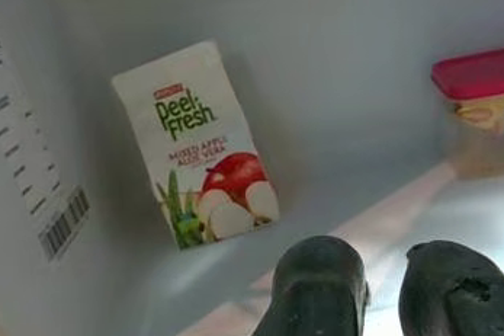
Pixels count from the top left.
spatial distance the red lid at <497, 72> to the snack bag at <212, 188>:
21.1 cm
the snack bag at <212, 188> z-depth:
38.7 cm
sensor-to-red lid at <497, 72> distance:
40.7 cm
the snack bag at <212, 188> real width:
7.1 cm
